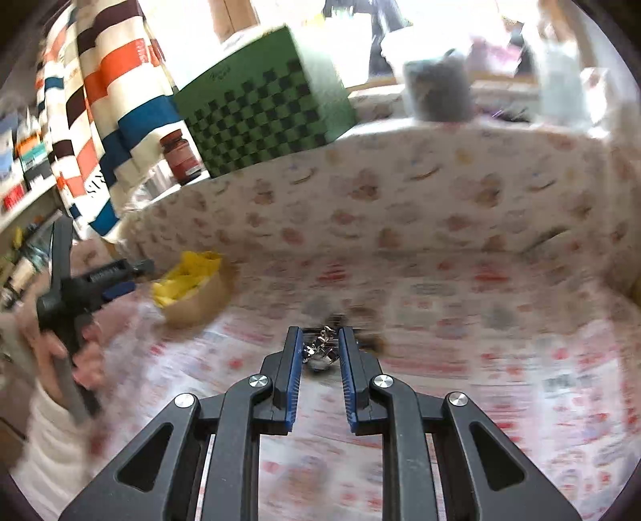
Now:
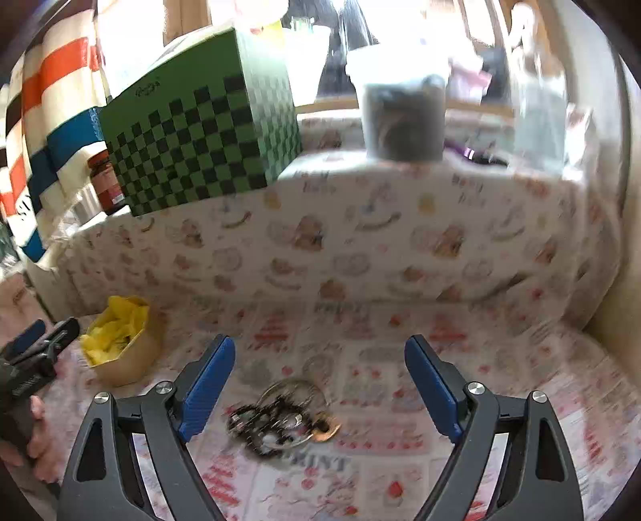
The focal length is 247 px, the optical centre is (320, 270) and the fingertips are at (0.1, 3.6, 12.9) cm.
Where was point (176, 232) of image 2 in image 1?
[248, 191]
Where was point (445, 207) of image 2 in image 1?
[480, 158]
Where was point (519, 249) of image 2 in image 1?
[553, 202]
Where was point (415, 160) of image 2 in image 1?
[449, 120]
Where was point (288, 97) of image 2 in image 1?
[340, 75]
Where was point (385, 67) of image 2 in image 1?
[413, 46]
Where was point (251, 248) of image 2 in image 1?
[316, 201]
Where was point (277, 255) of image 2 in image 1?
[338, 206]
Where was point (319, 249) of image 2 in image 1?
[375, 199]
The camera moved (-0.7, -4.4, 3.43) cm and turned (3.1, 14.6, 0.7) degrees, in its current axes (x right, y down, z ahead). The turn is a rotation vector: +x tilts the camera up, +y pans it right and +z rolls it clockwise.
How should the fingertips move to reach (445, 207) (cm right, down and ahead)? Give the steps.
Match in image 1: (480, 158)
Lens distortion: too large to triangulate
Depth ≈ 18.6 cm
Right of the camera ≈ 10.7 cm
Down from the camera ≈ -5.4 cm
Offset = (right, down, depth) - fingertips = (10.7, -5.4, 18.6) - (0.1, 3.6, 12.9) = (10.6, -9.0, 5.7) cm
Between the fingers? no
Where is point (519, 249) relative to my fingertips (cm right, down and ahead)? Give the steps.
Match in image 1: (553, 202)
Lens distortion: too large to triangulate
Depth ≈ 19.2 cm
Right of the camera ≈ 20.5 cm
Down from the camera ≈ -2.1 cm
Offset = (right, down, depth) - fingertips = (20.5, -2.1, 19.2) - (0.1, 3.6, 12.9) = (20.4, -5.7, 6.3) cm
Between the fingers? no
